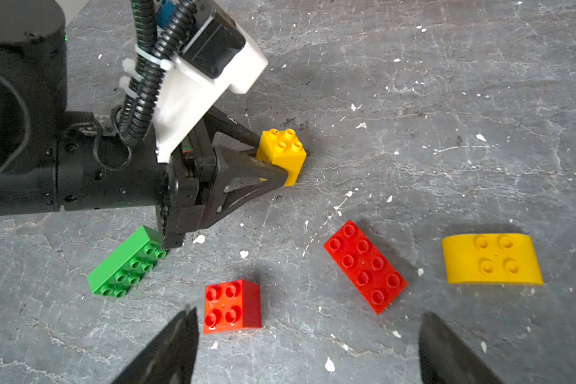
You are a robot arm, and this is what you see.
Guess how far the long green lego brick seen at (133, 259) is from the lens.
10.7 in
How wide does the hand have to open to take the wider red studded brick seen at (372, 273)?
1.2 in
